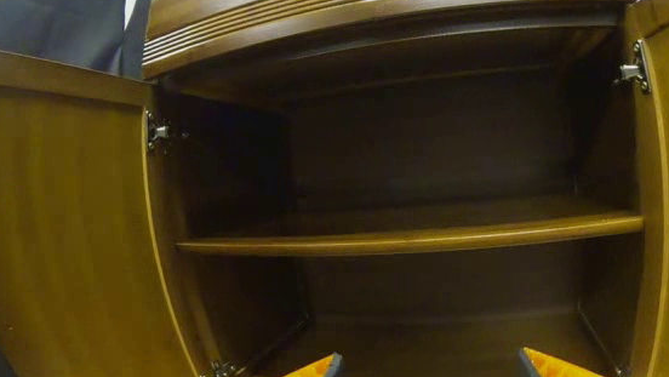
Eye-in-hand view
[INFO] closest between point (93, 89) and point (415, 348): Point (93, 89).
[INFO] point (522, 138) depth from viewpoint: 0.66 m.
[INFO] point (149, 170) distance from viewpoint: 0.46 m.
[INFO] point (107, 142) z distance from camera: 0.40 m.
